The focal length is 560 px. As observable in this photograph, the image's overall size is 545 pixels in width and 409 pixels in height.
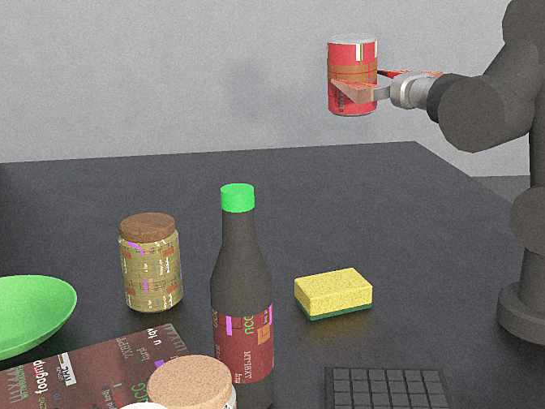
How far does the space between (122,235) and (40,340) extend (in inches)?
6.02

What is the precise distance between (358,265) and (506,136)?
33.8cm

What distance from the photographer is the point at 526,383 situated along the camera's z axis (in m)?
0.59

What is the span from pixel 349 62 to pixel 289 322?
0.37 m

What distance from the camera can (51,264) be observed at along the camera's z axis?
2.907ft

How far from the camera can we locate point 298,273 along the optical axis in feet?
2.75

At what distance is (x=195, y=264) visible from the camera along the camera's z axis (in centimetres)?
87.6

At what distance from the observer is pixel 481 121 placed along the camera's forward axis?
58.8cm

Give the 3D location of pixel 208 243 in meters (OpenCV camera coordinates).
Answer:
(-0.108, 0.066, 0.944)

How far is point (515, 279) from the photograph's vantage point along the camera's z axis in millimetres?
808

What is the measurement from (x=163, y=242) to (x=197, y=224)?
30.6cm

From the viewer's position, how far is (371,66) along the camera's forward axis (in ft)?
2.62

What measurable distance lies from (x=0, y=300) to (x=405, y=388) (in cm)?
53.5

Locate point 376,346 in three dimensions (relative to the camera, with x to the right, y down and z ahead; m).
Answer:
(0.125, 0.170, 0.665)

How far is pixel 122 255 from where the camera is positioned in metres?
0.72

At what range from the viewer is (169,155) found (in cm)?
144.8

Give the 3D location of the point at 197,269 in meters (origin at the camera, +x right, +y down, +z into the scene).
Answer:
(-0.114, 0.098, 0.860)
